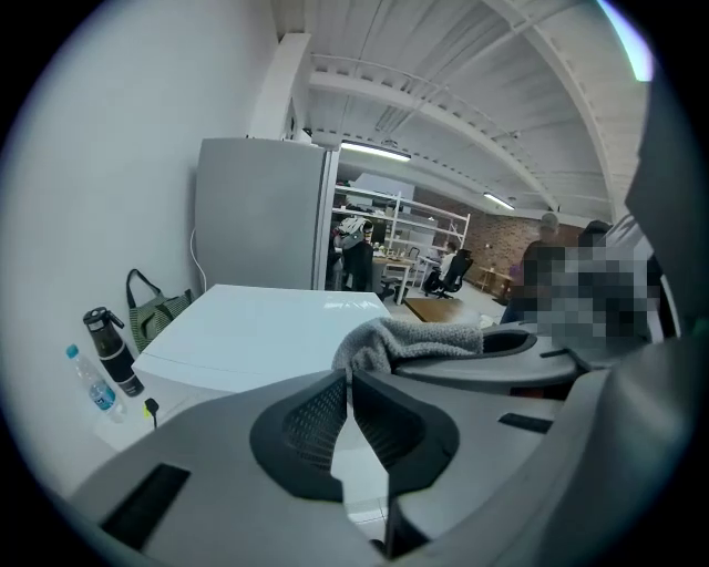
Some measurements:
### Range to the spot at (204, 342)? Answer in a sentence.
In camera coordinates, the spot at (204, 342) has a depth of 8.9 in.

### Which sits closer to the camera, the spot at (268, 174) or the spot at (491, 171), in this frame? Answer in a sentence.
Between the spot at (491, 171) and the spot at (268, 174), the nearer to the camera turns out to be the spot at (268, 174).

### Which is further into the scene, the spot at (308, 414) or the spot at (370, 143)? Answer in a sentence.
Measured from the camera, the farther of the spot at (308, 414) and the spot at (370, 143) is the spot at (370, 143).

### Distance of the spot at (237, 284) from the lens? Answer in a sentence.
The scene depth at the spot at (237, 284) is 24.7 in.

